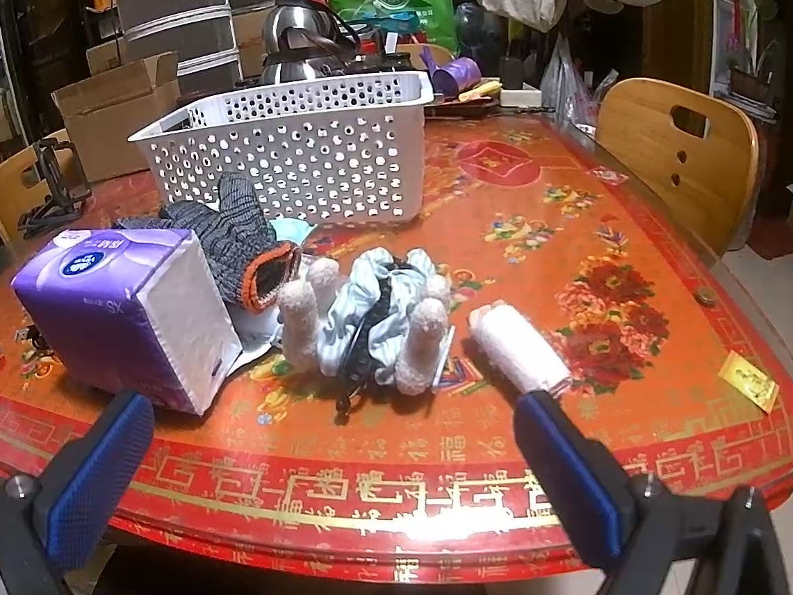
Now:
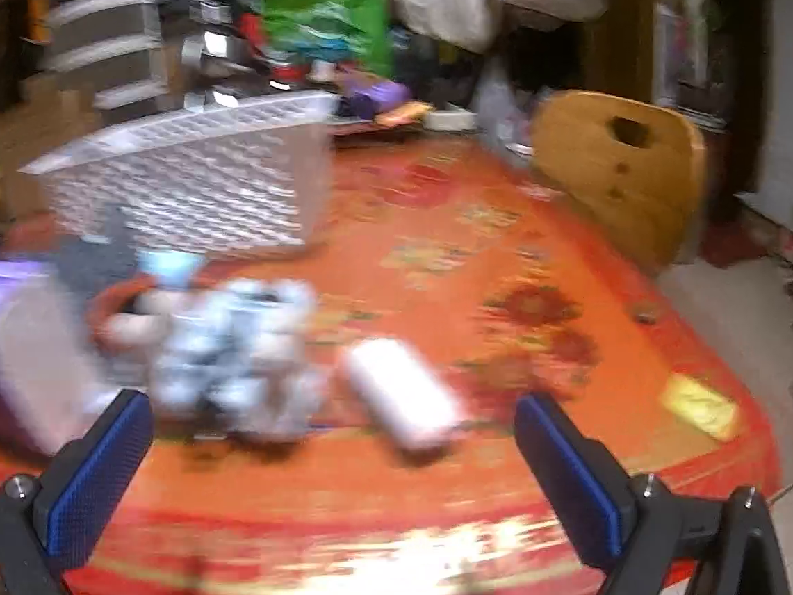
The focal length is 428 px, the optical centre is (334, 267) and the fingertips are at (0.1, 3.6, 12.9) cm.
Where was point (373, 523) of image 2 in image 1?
[499, 464]
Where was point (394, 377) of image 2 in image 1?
[517, 338]
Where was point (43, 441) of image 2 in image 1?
[186, 400]
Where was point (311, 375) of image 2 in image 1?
[447, 336]
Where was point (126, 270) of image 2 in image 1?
[254, 236]
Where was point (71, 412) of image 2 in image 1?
[214, 374]
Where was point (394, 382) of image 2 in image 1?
[517, 344]
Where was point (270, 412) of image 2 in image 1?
[415, 368]
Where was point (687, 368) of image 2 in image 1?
[741, 348]
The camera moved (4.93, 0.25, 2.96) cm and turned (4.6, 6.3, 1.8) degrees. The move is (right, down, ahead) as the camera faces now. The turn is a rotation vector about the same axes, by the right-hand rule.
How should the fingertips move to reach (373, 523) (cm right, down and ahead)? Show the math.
Same point in image 1: (499, 464)
Lens distortion: too large to triangulate
Estimated depth: about 16.2 cm
Right of the camera: about 1.7 cm
Down from the camera: about 11.1 cm
Offset = (right, down, depth) - fingertips = (1.7, 11.1, 16.2) - (0.1, 3.6, 12.9) = (1.6, 7.5, 3.3) cm
Would the fingertips close on that exact spot? no
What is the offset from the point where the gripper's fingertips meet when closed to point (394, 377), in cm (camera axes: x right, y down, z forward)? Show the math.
Same point in image 1: (517, 338)
Lens distortion: too large to triangulate
Estimated depth: about 20.5 cm
Right of the camera: about 3.0 cm
Down from the camera: about 5.4 cm
Offset = (right, down, depth) - fingertips = (3.0, 5.4, 20.5) - (0.1, 3.6, 12.9) = (2.9, 1.8, 7.6) cm
Would the fingertips close on that exact spot? no
